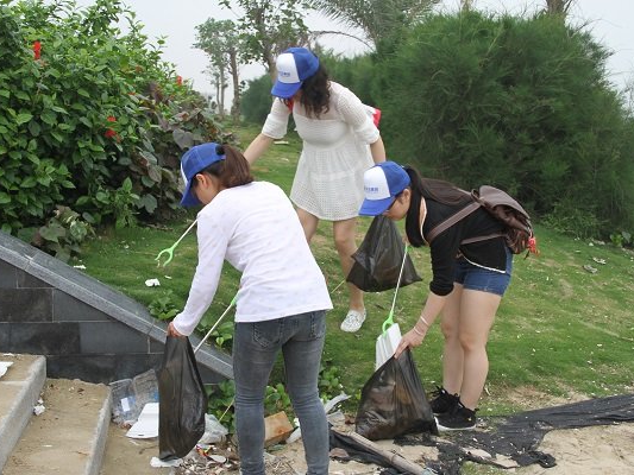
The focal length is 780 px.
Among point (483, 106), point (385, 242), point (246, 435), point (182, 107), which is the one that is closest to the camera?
point (246, 435)

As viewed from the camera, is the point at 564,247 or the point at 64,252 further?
the point at 564,247

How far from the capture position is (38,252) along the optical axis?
15.0 ft

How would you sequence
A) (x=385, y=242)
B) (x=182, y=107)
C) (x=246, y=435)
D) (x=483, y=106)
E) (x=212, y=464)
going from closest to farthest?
(x=246, y=435)
(x=212, y=464)
(x=385, y=242)
(x=182, y=107)
(x=483, y=106)

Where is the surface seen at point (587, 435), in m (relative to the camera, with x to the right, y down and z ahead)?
(1.49, 1.09, 4.35)

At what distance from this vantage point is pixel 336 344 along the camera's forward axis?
16.8 feet

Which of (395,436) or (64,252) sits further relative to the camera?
(64,252)

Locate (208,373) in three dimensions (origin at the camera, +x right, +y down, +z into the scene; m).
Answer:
(-0.59, 0.74, 4.22)

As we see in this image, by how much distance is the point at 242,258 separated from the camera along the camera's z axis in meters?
3.04

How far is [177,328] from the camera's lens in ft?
10.5

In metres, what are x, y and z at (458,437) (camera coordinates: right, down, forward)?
(0.76, 1.07, 4.20)

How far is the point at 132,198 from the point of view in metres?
5.85

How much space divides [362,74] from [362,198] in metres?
12.8

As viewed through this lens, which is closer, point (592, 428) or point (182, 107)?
point (592, 428)

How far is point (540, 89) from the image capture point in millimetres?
10685

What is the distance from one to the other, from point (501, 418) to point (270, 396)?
1.34m

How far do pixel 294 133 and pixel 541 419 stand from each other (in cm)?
1453

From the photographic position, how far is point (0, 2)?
508 centimetres

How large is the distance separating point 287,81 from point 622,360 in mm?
3227

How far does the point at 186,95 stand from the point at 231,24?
13106mm

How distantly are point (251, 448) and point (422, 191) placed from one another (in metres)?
1.45

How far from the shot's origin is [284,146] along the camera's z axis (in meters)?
15.6

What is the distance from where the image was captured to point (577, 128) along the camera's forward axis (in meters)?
10.7
